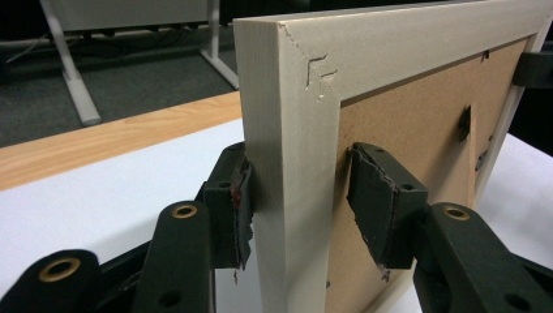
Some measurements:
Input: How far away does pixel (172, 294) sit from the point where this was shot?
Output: Roughly 5 cm.
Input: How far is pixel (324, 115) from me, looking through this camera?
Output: Roughly 8 cm.
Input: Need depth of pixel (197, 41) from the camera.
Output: Roughly 201 cm.
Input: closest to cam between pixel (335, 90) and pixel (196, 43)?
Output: Pixel (335, 90).
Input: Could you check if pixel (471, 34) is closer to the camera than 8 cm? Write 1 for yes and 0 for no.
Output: 0
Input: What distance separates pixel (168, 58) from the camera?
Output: Roughly 177 cm.
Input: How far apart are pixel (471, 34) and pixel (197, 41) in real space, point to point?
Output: Roughly 214 cm.
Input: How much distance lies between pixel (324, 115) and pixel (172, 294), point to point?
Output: Roughly 6 cm.
